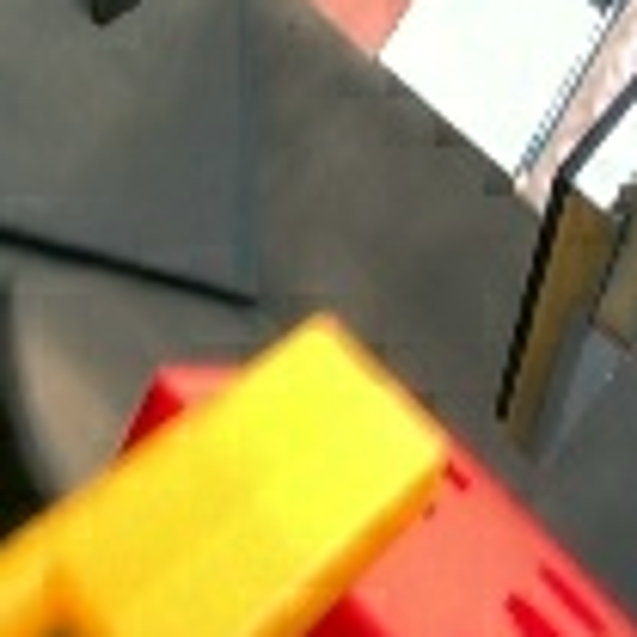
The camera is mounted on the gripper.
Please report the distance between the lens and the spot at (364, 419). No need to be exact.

19 centimeters

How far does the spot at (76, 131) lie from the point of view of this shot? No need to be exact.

49 centimeters

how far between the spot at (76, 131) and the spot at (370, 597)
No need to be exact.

29 centimeters

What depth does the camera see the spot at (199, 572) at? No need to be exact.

16 centimeters

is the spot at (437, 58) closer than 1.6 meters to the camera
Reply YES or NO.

NO

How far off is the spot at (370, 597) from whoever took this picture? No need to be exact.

27 centimeters

